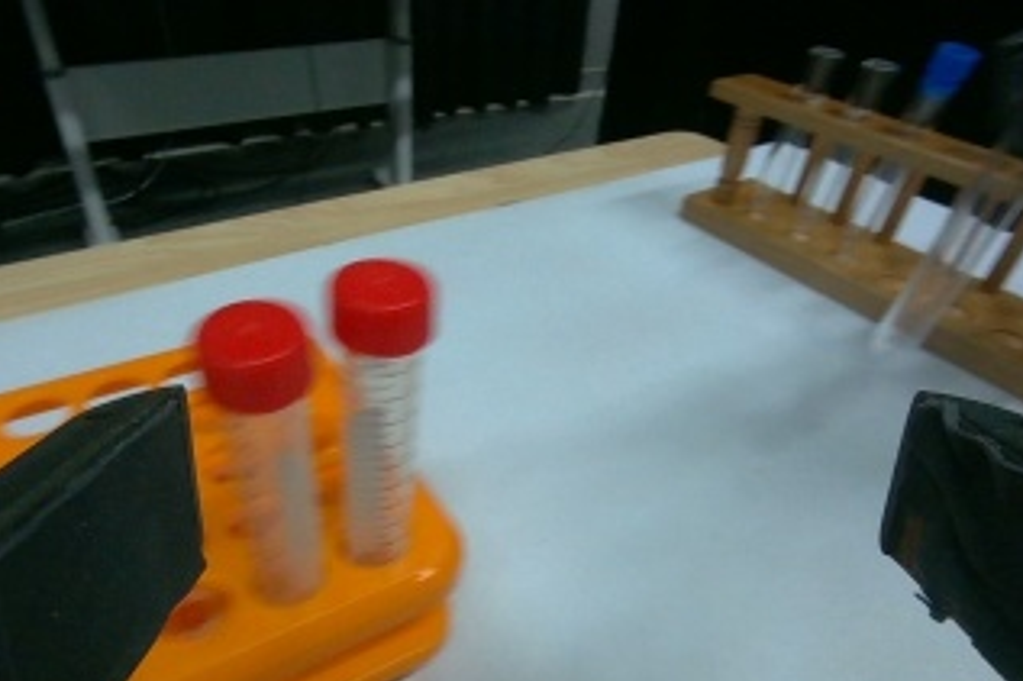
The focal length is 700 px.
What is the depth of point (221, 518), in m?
0.182
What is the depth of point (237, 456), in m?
0.131
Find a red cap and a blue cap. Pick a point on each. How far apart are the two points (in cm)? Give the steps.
Red cap: at (253, 340), depth ≈ 12.0 cm
Blue cap: at (956, 56), depth ≈ 30.6 cm
Gap in the image plane ≈ 28.6 cm
Depth gap = 30.6 - 12.0 = 18.6 cm
Distance = √(gap in the image plane² + depth gap²) = √(28.6² + 18.6²) = 34.1 cm
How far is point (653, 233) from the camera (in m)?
0.431
